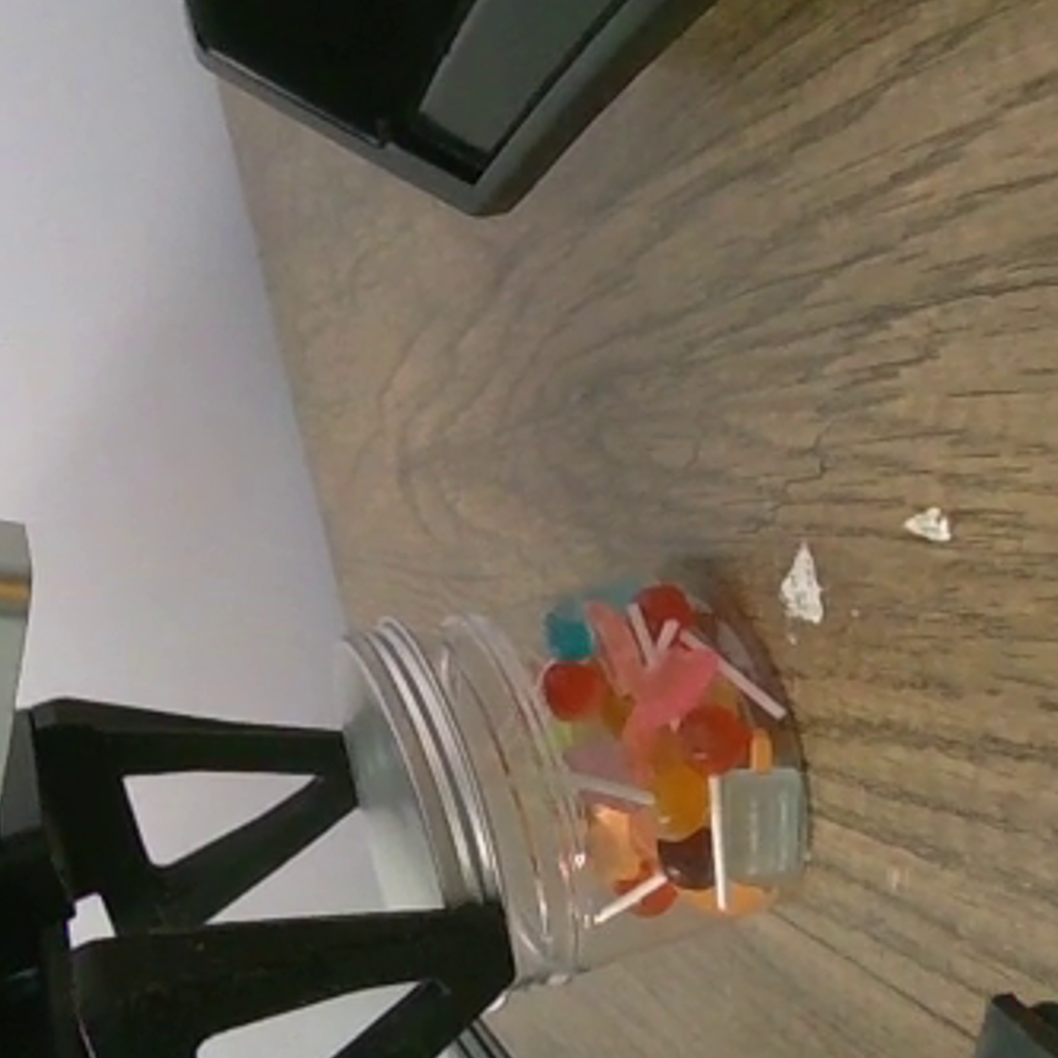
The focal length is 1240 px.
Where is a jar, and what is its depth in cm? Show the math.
Pixel: (579, 764)
Endpoints: (365, 818), (794, 746)
Size in the image = √((794 − 365)² + (818 − 746)²) = 435 px
Real size ≈ 9.5 cm
Depth = focal length × real size / size in the image = 1240 × 9.5 / 435 = 27.1 cm
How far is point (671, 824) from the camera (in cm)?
25.4
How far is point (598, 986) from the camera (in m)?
0.42
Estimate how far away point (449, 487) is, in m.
0.44
